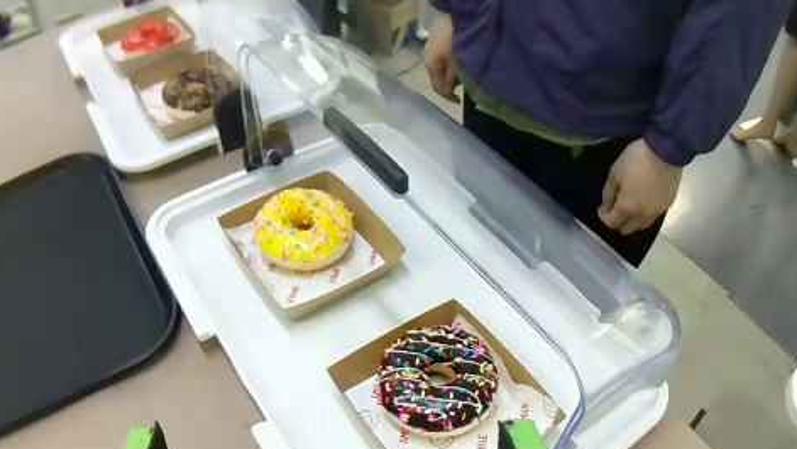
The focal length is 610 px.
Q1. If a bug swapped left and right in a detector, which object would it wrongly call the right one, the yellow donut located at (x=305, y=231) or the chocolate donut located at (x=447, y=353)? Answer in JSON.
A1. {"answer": "the yellow donut"}

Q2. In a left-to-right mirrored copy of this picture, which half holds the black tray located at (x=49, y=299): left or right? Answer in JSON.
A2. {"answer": "right"}

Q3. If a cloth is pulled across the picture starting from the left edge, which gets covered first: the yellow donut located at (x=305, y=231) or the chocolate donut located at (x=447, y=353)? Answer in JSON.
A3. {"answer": "the yellow donut"}

